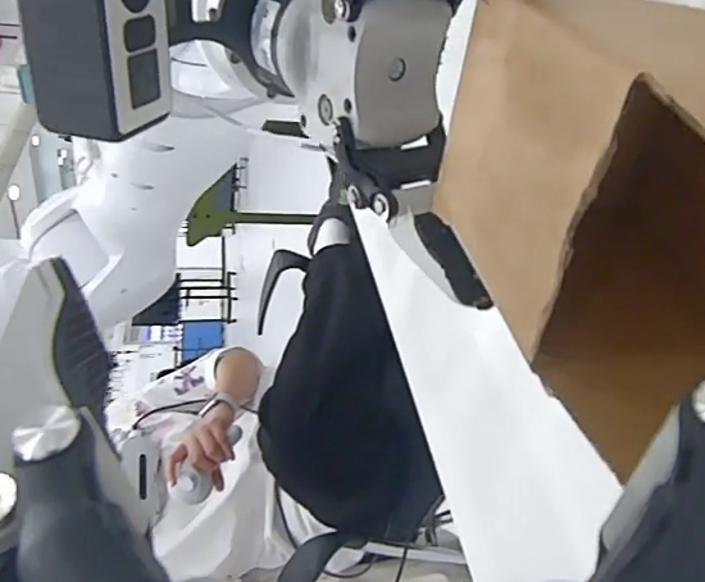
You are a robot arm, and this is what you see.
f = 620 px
From the viewpoint of this photo, the spot at <518, 446> is 34.6 cm away.
Looking at the spot at <283, 57> and the spot at <219, 363>, what sits nearer the lens is the spot at <283, 57>.
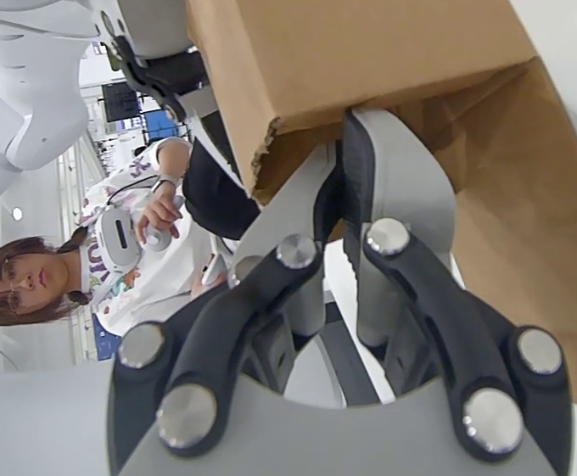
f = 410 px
From the viewpoint of this photo, the spot at <413, 204> is 8.8 cm away.
Looking at the spot at <515, 112> and the spot at <197, 355>, what sits nearer the lens is the spot at <197, 355>.
